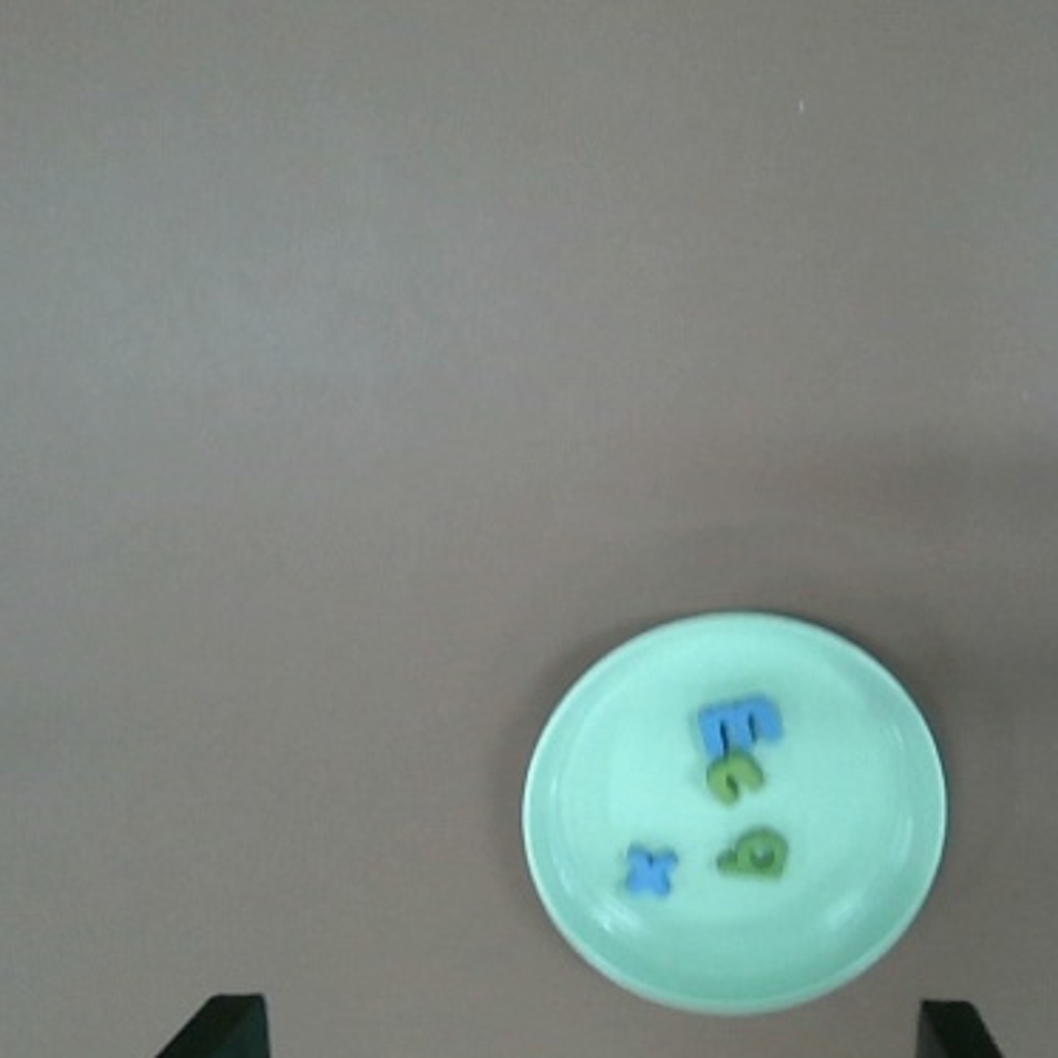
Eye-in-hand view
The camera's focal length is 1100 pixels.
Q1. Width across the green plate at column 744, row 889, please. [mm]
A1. 200

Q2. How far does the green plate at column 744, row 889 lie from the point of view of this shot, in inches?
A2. 21.8

